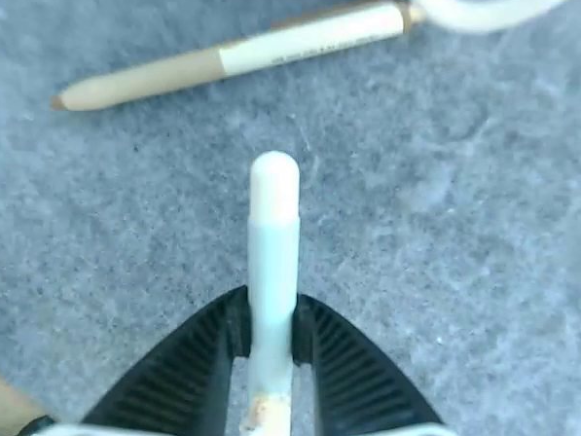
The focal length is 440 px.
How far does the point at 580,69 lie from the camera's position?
155mm

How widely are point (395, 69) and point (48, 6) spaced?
133 mm

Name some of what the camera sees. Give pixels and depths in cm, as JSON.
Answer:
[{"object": "white pen", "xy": [272, 221], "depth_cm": 11.1}, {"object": "beige pen", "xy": [229, 60], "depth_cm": 15.6}]

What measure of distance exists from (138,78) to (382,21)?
8.9cm

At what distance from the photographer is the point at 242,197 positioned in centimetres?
17.1

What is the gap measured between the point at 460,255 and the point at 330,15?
100 millimetres

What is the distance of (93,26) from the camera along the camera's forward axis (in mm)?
168

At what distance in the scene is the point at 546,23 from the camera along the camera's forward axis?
154mm

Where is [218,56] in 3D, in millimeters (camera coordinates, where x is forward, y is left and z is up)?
(156, 25, 57)

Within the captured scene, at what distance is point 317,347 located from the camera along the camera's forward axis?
10.6 centimetres

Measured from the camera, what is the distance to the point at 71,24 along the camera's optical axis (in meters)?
0.169

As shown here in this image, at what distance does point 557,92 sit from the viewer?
0.157 meters

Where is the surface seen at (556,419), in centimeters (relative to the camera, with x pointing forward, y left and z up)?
(17.1, -10.5, -8.0)

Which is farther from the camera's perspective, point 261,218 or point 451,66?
point 451,66

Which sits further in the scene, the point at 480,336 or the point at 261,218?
the point at 480,336

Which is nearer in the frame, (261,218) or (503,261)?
(261,218)

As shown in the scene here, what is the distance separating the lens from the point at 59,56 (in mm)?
171

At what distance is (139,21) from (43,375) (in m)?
0.149
